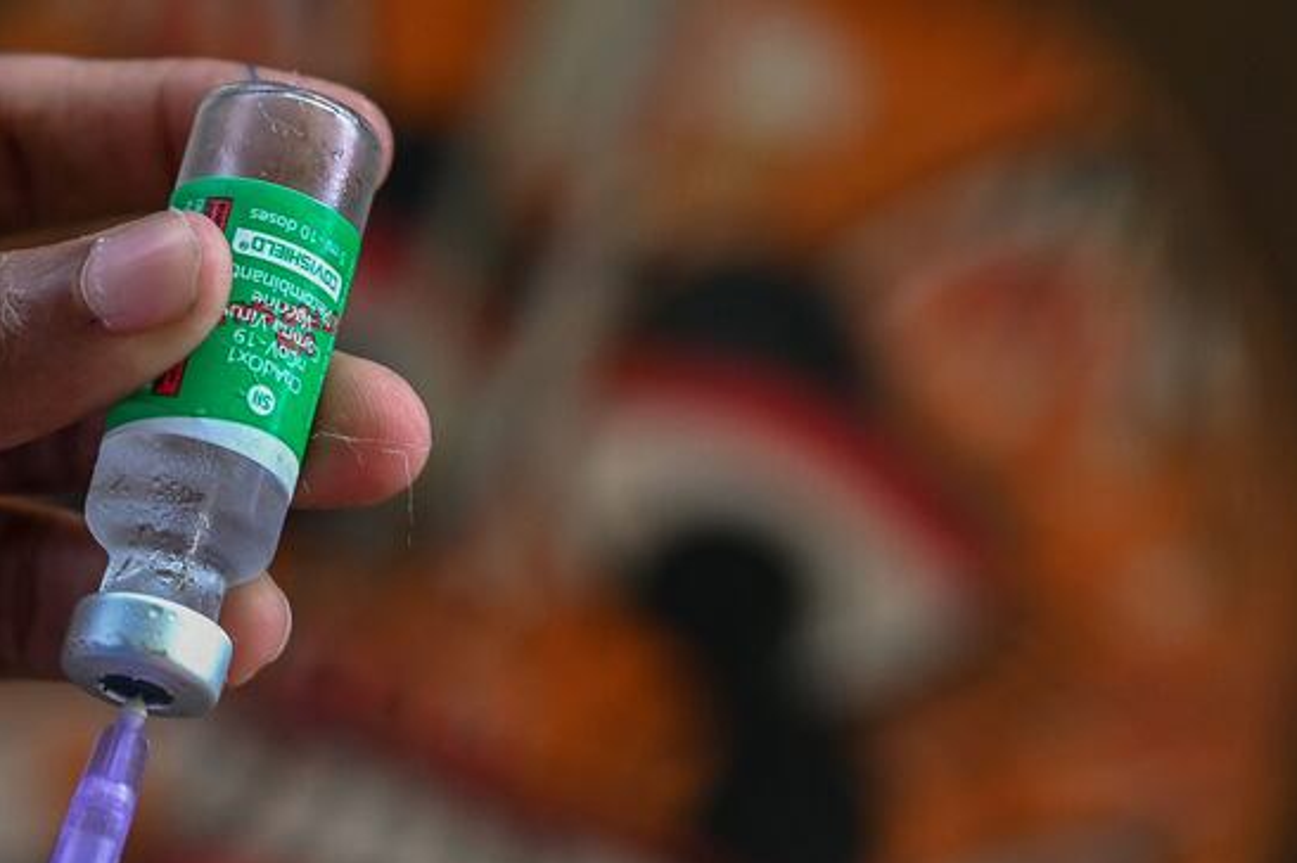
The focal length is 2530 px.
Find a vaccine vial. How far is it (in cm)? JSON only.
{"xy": [224, 399], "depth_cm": 18.8}
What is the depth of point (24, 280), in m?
0.184
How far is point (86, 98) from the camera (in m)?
0.233
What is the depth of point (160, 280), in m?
0.180
